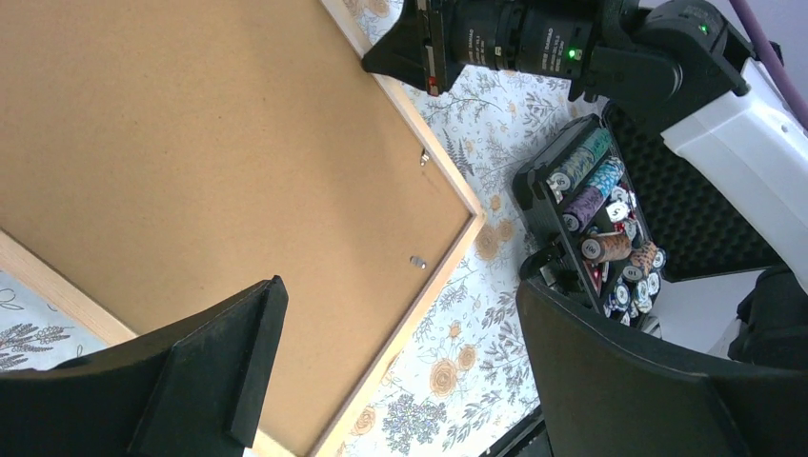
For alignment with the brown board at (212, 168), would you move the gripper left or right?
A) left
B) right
A
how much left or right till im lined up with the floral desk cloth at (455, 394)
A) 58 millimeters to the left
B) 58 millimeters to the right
B
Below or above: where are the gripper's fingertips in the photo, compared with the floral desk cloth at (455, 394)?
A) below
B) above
B
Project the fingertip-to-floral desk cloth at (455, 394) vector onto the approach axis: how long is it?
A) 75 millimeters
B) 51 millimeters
A
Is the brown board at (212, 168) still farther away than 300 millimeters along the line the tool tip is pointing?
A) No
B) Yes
A
